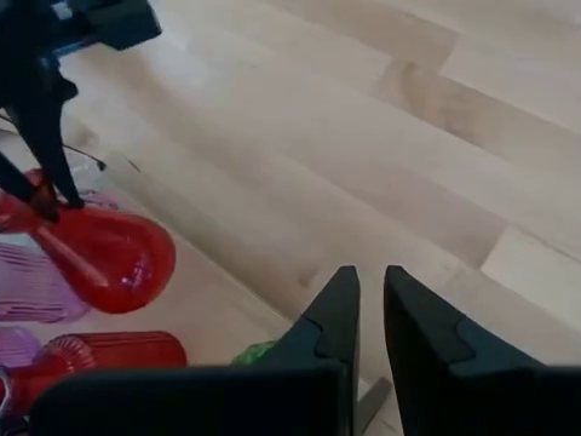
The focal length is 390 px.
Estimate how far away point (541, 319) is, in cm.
29.6
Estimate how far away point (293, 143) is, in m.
0.393
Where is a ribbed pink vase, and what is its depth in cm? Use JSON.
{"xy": [10, 286], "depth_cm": 30.4}
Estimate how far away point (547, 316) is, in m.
0.295
